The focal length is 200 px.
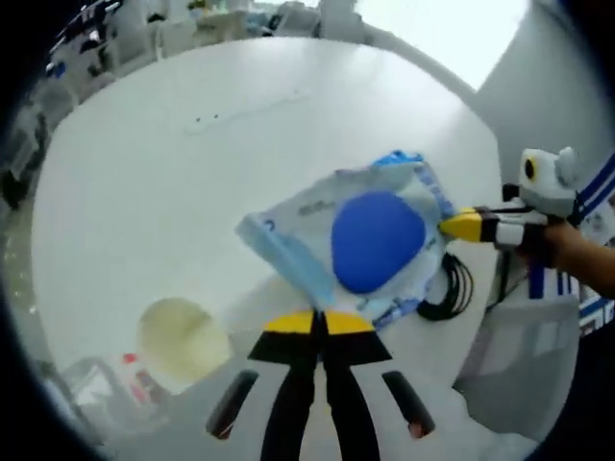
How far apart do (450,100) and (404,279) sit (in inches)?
53.26

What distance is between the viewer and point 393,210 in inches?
6.90

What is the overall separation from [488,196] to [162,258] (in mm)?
743

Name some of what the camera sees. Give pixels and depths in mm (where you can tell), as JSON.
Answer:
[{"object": "wide white round table", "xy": [173, 173], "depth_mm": 226}, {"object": "coiled black cable", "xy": [447, 288]}]

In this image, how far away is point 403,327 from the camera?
0.706 ft

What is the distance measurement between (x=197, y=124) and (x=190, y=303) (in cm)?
30.6

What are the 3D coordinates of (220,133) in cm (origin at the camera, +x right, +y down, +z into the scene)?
(-15.2, -14.7, 27.7)

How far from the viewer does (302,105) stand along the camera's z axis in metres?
0.36

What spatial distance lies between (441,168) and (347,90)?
1.034 feet

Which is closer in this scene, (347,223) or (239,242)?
(347,223)

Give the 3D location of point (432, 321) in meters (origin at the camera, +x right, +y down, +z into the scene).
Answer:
(0.163, 0.132, 0.227)

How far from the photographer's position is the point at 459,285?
24.5 cm

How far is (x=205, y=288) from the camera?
0.18m

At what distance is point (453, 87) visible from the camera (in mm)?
1384

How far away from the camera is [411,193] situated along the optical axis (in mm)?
184

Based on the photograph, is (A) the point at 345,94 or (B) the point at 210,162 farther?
(A) the point at 345,94

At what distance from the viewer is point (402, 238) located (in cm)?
17.3
